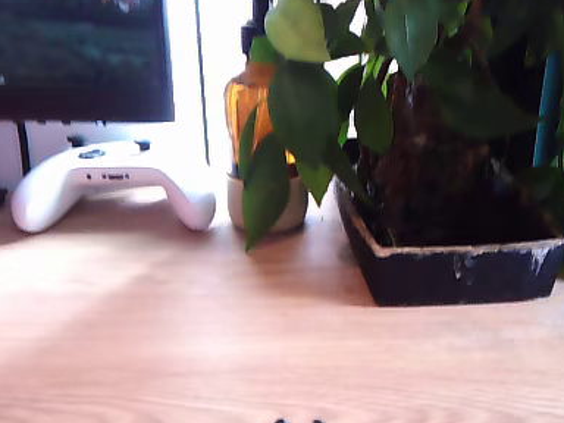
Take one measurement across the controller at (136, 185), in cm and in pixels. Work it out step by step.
True size ~ 15.1 cm
Endpoints: (16, 187), (214, 185)
Apparent size = sqrt((214 - 16)**2 + (187 - 185)**2) = 198 px
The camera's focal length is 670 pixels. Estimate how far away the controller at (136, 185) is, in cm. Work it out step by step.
Depth = focal length * true size / apparent size = 670 * 15.1 / 198 = 51.1 cm
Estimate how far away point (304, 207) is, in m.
0.51
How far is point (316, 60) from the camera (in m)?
0.36
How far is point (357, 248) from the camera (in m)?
0.45
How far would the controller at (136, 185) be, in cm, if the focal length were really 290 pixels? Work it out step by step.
Depth = focal length * true size / apparent size = 290 * 15.1 / 198 = 22.1 cm
